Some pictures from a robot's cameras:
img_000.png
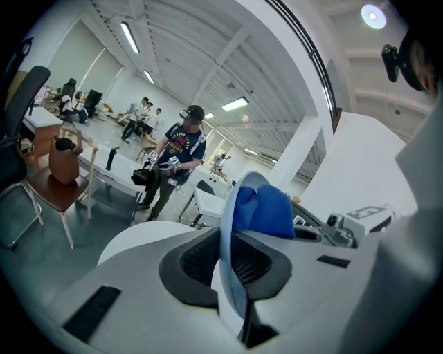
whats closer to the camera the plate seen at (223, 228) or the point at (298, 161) The plate seen at (223, 228)
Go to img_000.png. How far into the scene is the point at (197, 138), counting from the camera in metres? Approx. 1.022 m
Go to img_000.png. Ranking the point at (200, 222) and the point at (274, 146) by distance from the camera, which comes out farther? The point at (274, 146)
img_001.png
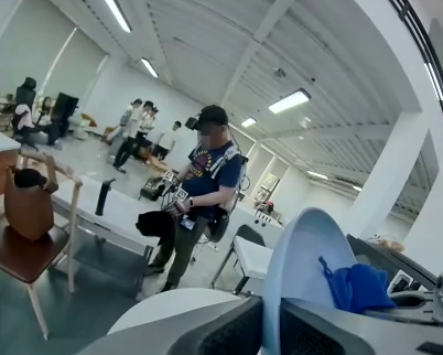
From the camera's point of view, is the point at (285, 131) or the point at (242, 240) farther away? The point at (285, 131)
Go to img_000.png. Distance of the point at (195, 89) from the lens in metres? Approx. 3.064 m
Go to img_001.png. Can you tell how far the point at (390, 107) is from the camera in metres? Approx. 1.324 m
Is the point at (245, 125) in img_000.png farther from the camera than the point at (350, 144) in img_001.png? Yep
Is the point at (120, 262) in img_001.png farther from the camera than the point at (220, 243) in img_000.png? Yep
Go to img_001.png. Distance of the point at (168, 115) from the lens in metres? Approx. 5.143 m
